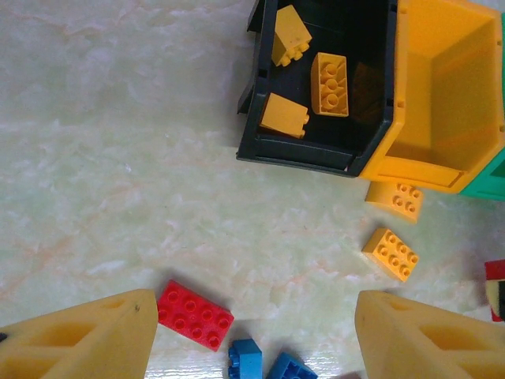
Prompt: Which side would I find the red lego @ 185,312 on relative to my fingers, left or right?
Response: left

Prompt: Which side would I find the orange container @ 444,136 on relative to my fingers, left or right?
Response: right

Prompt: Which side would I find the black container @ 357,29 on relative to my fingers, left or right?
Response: right

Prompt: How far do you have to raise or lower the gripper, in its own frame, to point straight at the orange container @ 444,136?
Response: down: 4.3 cm

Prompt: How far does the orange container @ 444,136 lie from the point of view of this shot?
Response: 34.2 cm

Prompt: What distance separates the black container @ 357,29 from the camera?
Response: 31.8 cm

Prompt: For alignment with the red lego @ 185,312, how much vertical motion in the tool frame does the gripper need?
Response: down: 14.2 cm

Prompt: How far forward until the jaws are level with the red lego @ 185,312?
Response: 10.4 cm

